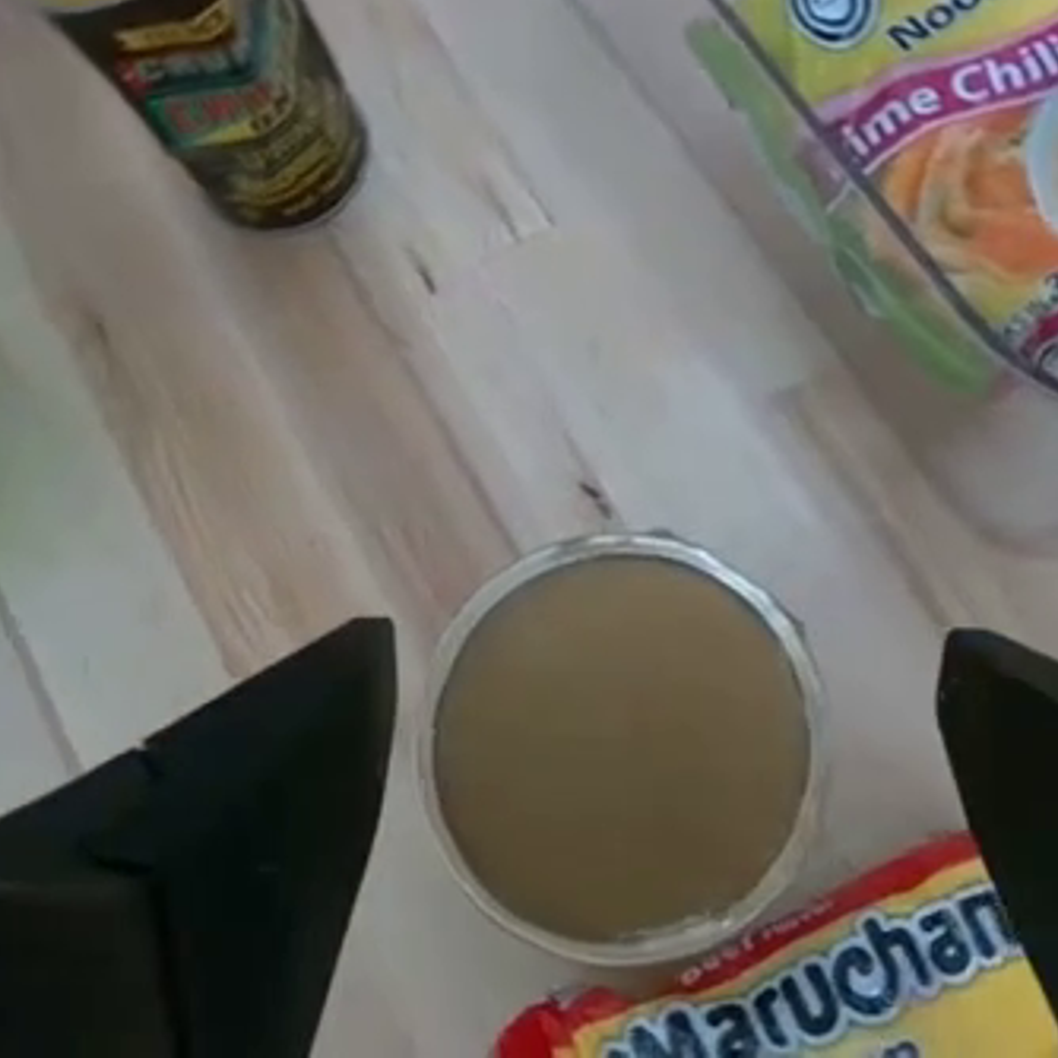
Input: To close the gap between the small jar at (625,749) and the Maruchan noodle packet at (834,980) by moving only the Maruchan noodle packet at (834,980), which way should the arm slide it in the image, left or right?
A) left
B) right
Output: A)
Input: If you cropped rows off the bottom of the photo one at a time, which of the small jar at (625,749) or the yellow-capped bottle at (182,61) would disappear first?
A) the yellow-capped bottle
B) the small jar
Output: B)
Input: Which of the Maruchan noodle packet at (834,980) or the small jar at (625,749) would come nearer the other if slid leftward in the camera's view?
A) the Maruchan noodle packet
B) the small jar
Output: A)
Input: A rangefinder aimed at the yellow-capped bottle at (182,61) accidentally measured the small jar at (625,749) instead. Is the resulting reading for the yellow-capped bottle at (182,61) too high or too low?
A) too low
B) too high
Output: A)
